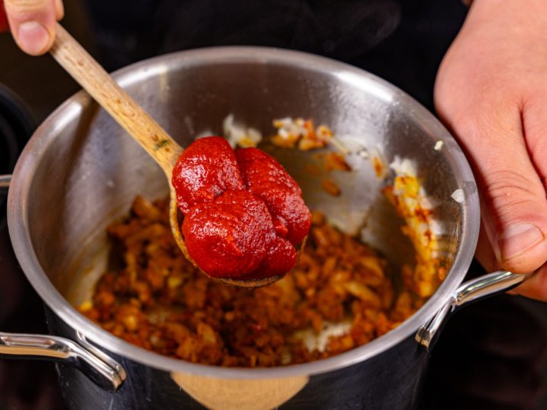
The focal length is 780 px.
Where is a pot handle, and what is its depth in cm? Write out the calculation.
Position in the image: (464, 300)
Edge pixels: (415, 338), (531, 274)
Size in the image = √((531 − 415)² + (338 − 274)²) = 132 px
Actual size ≈ 5.3 cm
Distance from the camera = focal length × actual size / size in the image = 780 × 5.3 / 132 = 31.3 cm
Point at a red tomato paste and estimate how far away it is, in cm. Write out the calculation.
Position in the image: (239, 211)
Edge pixels: (191, 145), (285, 272)
Size in the image = √((285 − 191)² + (272 − 145)²) = 158 px
Actual size ≈ 7.0 cm
Distance from the camera = focal length × actual size / size in the image = 780 × 7.0 / 158 = 34.6 cm
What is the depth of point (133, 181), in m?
0.43
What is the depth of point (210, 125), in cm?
42.9
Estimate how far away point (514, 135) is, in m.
0.35
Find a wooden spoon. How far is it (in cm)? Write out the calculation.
Position in the image: (133, 128)
Edge pixels: (57, 26), (253, 287)
Size in the image = √((253 − 57)² + (287 − 26)²) = 326 px
Actual size ≈ 15.5 cm
Distance from the camera = focal length × actual size / size in the image = 780 × 15.5 / 326 = 37.1 cm
